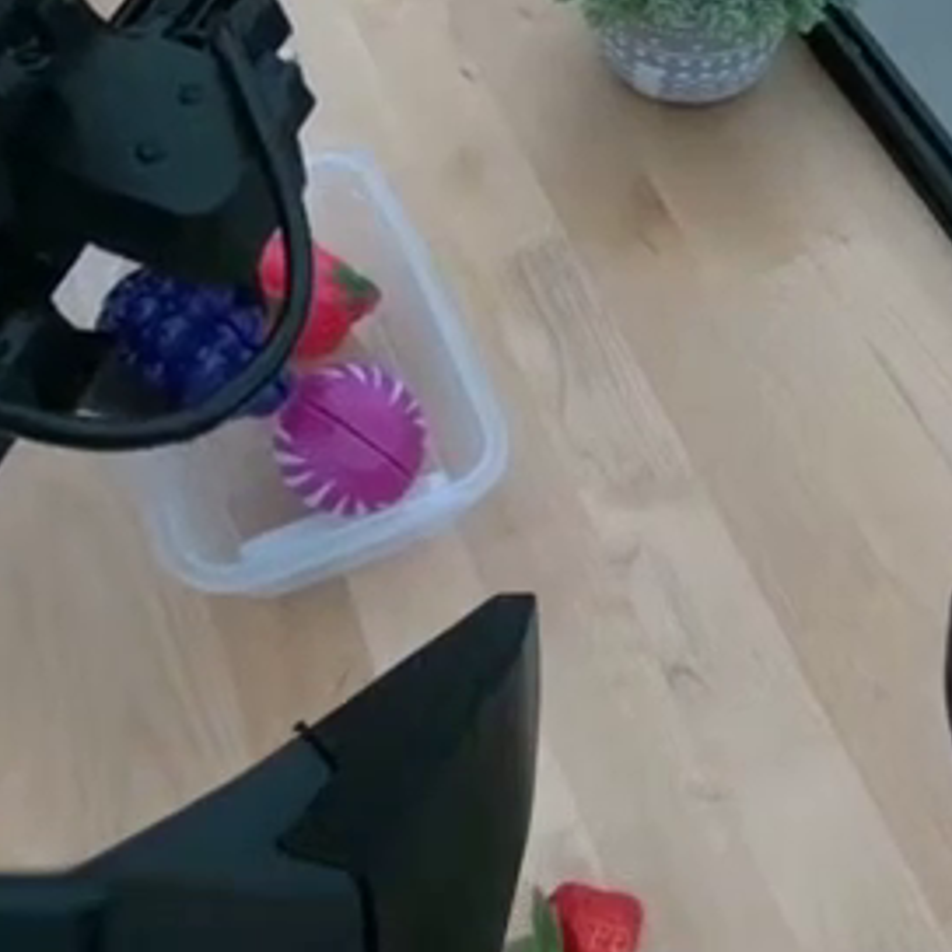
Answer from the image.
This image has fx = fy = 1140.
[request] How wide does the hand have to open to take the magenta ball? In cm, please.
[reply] 5.2 centimetres
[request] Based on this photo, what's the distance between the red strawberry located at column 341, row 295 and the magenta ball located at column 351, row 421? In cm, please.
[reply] Best guess: 6.5 centimetres.
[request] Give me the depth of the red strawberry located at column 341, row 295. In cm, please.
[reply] I'd say 43.6 centimetres.
